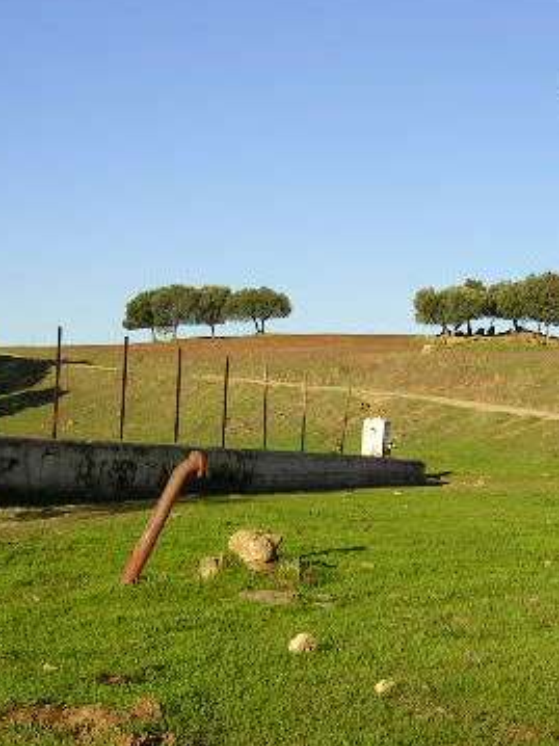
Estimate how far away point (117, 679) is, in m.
7.98
